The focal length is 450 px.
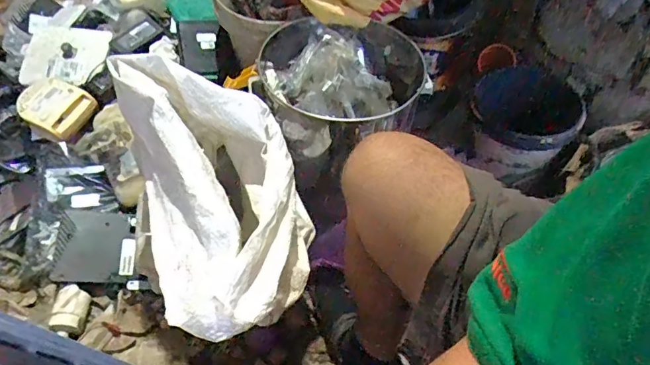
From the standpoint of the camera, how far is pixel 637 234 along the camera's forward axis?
0.206 m

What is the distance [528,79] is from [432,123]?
232mm

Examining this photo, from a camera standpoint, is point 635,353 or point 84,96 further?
point 84,96

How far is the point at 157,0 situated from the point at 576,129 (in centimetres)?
104.1

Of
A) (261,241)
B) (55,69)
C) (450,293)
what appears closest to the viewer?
(450,293)

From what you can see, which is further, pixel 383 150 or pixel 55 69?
pixel 55 69

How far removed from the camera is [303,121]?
0.760m

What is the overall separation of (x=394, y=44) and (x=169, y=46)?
58.1 cm

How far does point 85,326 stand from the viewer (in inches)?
34.13

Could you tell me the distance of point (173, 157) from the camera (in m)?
0.552

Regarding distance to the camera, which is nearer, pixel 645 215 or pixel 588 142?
pixel 645 215

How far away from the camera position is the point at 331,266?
35.69 inches

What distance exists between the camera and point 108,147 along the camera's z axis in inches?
36.60

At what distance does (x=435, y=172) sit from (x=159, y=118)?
347 mm

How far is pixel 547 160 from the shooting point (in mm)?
946

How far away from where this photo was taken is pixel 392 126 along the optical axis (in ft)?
2.614

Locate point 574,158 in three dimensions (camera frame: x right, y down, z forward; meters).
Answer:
(0.504, -0.049, 0.909)

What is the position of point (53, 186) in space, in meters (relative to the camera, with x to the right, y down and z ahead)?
(-0.569, 0.009, 0.943)

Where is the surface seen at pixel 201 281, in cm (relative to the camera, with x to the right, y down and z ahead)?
(-13.6, 10.9, 49.4)

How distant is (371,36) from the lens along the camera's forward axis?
85.7 cm

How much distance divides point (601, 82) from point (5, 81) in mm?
1465

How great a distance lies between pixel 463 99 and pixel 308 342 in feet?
2.081

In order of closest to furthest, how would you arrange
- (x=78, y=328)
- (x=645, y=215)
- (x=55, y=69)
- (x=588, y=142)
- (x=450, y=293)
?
(x=645, y=215) < (x=450, y=293) < (x=78, y=328) < (x=588, y=142) < (x=55, y=69)
